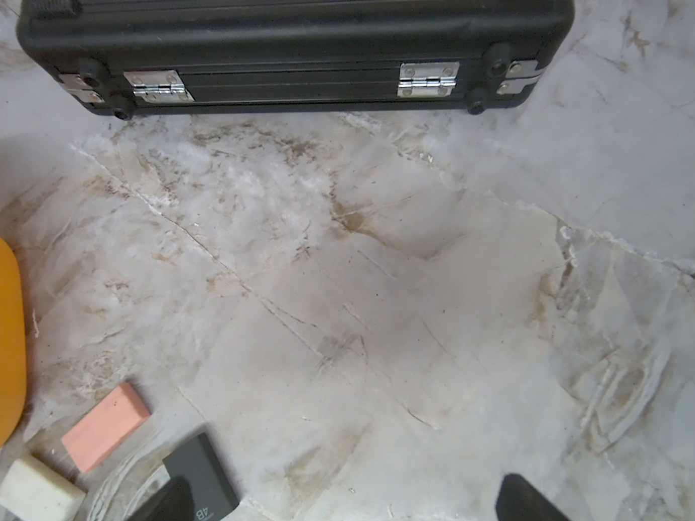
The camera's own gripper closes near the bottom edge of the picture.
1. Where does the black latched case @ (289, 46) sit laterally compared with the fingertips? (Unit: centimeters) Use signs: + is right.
-3.3
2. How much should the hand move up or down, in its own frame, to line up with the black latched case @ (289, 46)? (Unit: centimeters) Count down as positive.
-12.0
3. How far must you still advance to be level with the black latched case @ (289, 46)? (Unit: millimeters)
154
